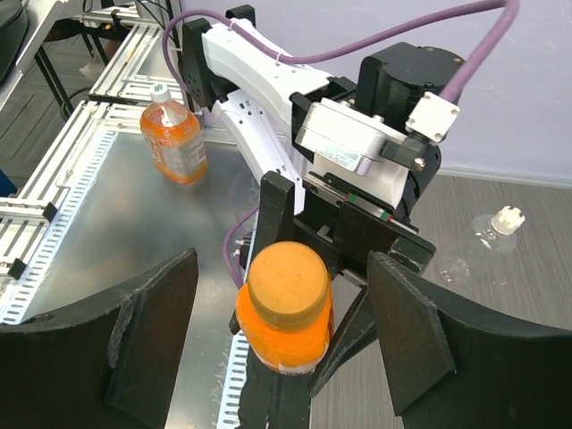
If the cap at [507, 221] is the reference, is the orange bottle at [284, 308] closer to the camera or farther away? Answer: closer
Which lateral direction should the end effector move to line up with the cap at [507, 221]? Answer: right
Taking the cap at [507, 221] as the fixed target, in which direction, right or left, must the orange bottle travel within the frame? Answer: right
Is the cap at [507, 221] down or up from the orange bottle as it appears in the image? Answer: up
